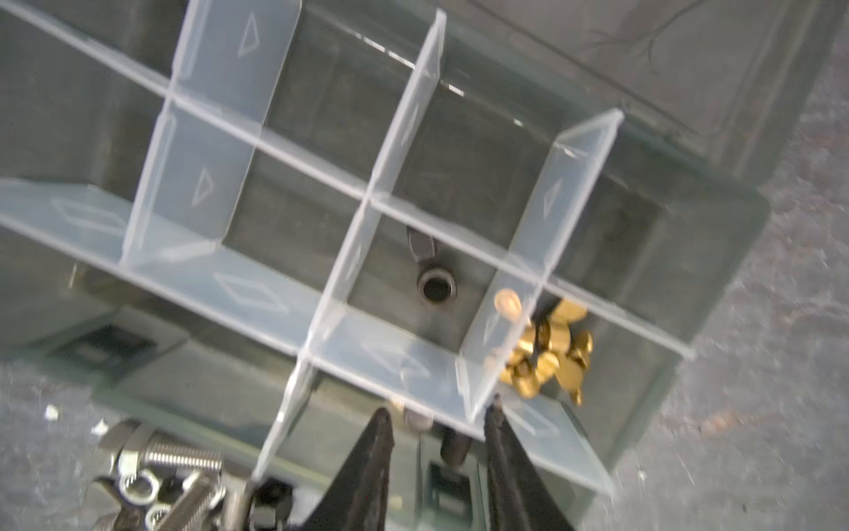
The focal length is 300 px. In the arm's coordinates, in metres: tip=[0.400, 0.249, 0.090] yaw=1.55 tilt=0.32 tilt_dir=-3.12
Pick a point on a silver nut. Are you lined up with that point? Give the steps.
Silver nut: at (104, 458)
Going straight down, the gripper lands at: (434, 325)
Offset right in the picture ≈ -0.181 m
Offset up in the picture ≈ -0.063 m
Picture right, in the arm's axes = (cos(yaw), sin(yaw)) = (cos(1.55), sin(1.55)) = (0.021, 1.000)
Picture up, in the arm's axes = (-sin(yaw), cos(yaw)) = (-1.000, 0.021)
Move = offset right · picture right + offset up · picture up = -0.181 · (0.021, 1.000) + (-0.063) · (-1.000, 0.021) = (0.059, -0.182) m
Goal = tip + move = (0.400, 0.249) + (0.059, -0.182) = (0.459, 0.067) m
Length of the move = √(0.059² + (-0.182)²) = 0.191 m
Lined up (within 0.02 m)? 0.191 ≥ 0.02, so no
